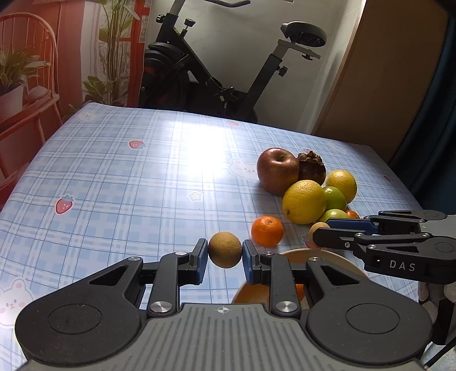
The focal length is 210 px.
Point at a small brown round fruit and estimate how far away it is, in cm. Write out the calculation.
Position in the image: (225, 250)
Edge pixels: (225, 231), (225, 268)
Apparent size = 268 - 231 = 37 px
True size ≈ 2.6 cm
Depth = focal length × true size / apparent size = 210 × 2.6 / 37 = 14.8 cm
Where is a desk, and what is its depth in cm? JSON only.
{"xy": [114, 177], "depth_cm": 26.5}
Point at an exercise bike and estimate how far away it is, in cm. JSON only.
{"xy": [262, 84], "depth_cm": 89.7}
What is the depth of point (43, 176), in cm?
23.1
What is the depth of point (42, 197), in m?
0.208
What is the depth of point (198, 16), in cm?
95.6
